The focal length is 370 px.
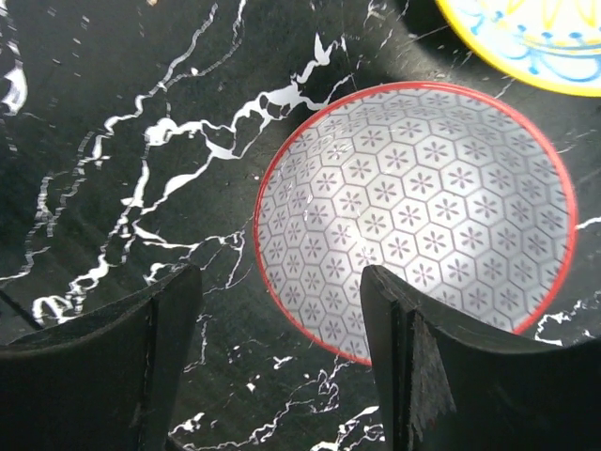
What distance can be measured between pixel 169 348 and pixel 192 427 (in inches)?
8.64

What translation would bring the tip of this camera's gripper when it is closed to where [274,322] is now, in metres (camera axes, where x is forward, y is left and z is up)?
(0.086, 0.009, -0.043)

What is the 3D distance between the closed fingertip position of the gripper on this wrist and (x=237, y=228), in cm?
7.3

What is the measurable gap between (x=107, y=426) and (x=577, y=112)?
0.675ft

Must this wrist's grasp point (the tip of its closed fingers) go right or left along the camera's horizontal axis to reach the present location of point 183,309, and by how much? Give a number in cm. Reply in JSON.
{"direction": "left", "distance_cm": 3.1}

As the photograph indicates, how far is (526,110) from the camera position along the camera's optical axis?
0.542ft

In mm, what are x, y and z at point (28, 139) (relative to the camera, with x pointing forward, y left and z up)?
(216, 161, 53)

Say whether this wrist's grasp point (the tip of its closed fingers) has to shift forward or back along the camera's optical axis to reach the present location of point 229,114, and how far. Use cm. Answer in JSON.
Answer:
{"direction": "forward", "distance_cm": 4.0}

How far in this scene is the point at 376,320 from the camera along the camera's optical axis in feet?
0.409

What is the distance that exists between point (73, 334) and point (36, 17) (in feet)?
0.643

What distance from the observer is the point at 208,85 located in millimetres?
186

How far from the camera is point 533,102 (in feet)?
0.536

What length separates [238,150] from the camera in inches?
7.73

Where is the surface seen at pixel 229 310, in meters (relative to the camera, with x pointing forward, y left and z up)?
(0.237, 0.046, -0.052)

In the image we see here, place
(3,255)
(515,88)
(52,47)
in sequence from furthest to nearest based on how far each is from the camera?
(3,255) → (52,47) → (515,88)

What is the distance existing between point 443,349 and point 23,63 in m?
0.248

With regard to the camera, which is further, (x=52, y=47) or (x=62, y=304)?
(x=62, y=304)

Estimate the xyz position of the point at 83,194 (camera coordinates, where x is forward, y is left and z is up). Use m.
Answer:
(0.224, 0.133, 0.021)

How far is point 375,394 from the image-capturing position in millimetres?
242

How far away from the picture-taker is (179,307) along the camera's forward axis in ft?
0.393

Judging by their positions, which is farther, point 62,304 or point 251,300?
point 62,304

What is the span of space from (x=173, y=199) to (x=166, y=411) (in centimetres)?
13.2

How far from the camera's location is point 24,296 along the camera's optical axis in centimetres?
26.6

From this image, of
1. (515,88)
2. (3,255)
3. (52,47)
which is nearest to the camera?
(515,88)

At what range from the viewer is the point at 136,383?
0.087 meters

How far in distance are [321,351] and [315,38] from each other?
18.0 centimetres

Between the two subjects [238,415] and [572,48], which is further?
[238,415]
